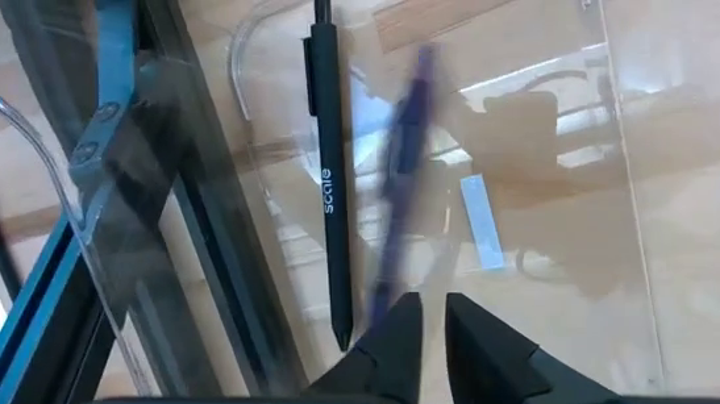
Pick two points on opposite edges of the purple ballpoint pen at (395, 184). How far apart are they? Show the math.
True span ≈ 1.3 cm
Endpoints: (383, 182), (414, 188)
Apparent span = √((414 - 383)² + (188 - 182)²) = 32 px
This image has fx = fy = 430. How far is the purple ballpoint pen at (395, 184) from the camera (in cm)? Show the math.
Depth = focal length · true span / apparent span = 430 · 1.3 / 32 = 17.5 cm
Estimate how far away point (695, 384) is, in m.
0.17
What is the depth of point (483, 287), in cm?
18.2
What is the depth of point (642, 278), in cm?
16.5
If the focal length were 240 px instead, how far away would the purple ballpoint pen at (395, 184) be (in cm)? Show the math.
Depth = focal length · true span / apparent span = 240 · 1.3 / 32 = 9.8 cm
